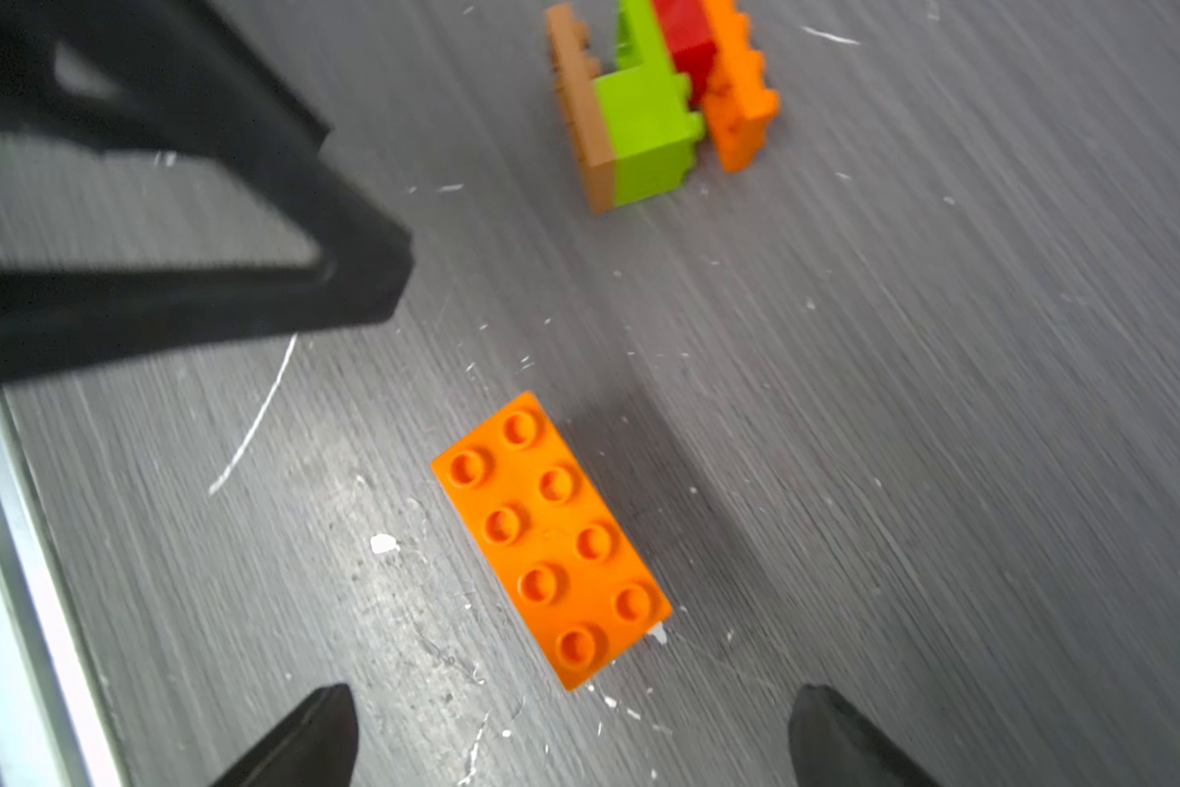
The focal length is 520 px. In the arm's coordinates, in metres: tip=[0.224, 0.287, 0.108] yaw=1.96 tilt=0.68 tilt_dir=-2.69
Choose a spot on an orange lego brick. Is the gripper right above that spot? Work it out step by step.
Orange lego brick: pixel (587, 596)
Where the gripper would land: (598, 675)
Offset right in the picture ≈ -0.002 m
Offset up in the picture ≈ 0.016 m
Picture right, in the arm's axes = (cos(yaw), sin(yaw)) = (cos(1.96), sin(1.96)) = (-0.379, 0.925)
Picture up, in the arm's axes = (-sin(yaw), cos(yaw)) = (-0.925, -0.379)
Move = offset right × picture right + offset up × picture up = -0.002 × (-0.379, 0.925) + 0.016 × (-0.925, -0.379) = (-0.014, -0.008) m
New position = tip + move = (0.224, 0.287) + (-0.014, -0.008) = (0.210, 0.279) m
Length of the move = √((-0.014)² + (-0.008)²) = 0.016 m
Lined up (within 0.02 m)? 0.016 < 0.02, so yes
